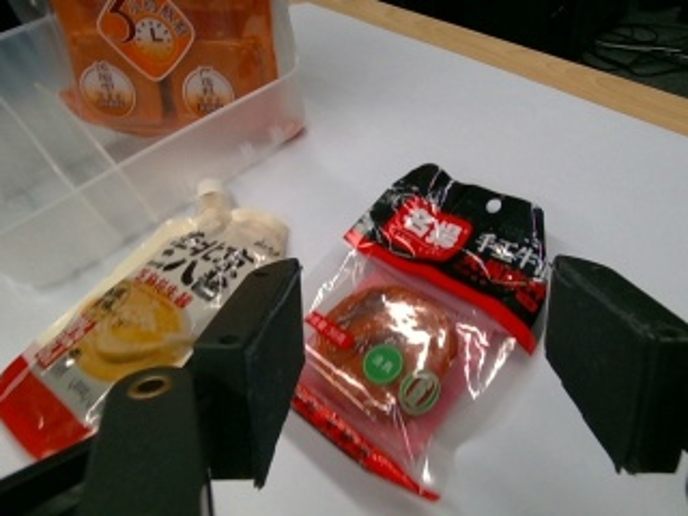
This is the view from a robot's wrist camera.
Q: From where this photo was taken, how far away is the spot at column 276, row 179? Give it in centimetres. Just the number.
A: 33
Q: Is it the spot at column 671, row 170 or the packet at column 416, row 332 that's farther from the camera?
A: spot at column 671, row 170
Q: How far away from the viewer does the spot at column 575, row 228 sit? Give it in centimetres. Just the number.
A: 25
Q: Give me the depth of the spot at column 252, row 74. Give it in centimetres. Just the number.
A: 32
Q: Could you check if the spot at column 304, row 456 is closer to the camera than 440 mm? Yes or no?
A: Yes
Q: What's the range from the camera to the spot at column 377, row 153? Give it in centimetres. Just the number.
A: 33
